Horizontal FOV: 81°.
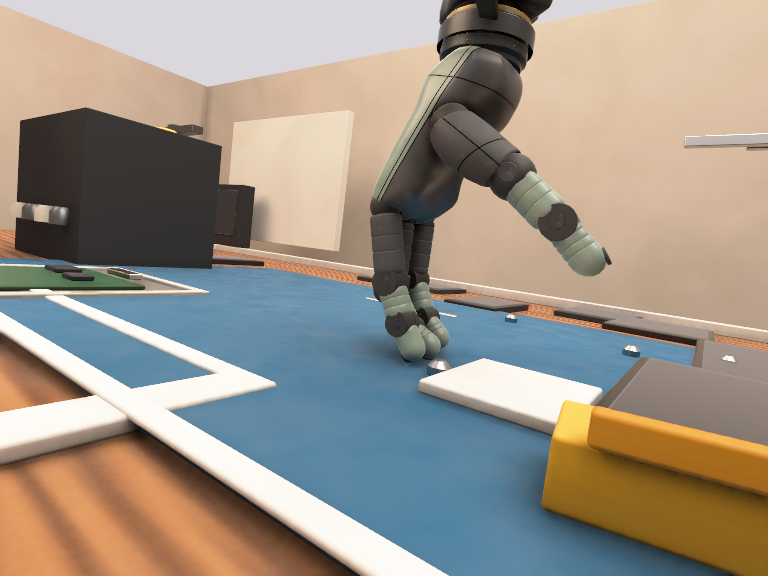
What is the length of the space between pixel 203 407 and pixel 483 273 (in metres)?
1.40

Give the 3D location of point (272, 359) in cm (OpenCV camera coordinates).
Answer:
(-7.0, 4.5, 28.3)

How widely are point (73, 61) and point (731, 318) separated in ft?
8.57

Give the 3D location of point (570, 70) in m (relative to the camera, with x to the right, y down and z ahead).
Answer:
(0.565, -0.659, 1.362)

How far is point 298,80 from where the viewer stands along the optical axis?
2053 millimetres

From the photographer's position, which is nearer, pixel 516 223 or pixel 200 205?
pixel 200 205

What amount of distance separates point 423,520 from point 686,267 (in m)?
1.33

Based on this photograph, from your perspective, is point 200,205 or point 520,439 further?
point 200,205

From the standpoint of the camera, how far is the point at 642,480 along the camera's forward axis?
0.13m

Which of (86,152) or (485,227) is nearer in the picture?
(86,152)

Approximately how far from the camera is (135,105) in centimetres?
219.0

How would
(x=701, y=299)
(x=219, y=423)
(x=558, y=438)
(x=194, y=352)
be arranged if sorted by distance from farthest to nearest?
(x=701, y=299) > (x=194, y=352) > (x=219, y=423) > (x=558, y=438)

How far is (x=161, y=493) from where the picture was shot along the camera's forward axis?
141mm

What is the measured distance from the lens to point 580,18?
134.4 centimetres

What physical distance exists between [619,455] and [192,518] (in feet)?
0.41

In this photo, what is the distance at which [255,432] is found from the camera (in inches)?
6.99

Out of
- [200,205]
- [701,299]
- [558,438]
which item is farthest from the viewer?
[701,299]

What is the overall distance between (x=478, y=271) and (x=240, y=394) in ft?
4.55

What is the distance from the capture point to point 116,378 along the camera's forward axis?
8.58 inches

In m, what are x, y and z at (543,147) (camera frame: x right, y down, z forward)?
(0.500, -0.441, 1.410)

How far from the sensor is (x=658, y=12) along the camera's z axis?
1.23 m

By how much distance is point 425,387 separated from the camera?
24.8cm

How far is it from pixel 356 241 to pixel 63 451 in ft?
5.63
